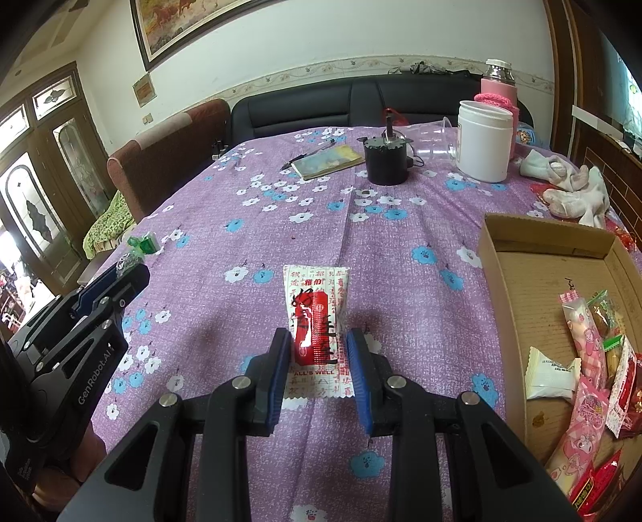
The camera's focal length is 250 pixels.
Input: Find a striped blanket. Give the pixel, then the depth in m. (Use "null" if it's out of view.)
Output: null
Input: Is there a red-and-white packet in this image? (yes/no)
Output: yes
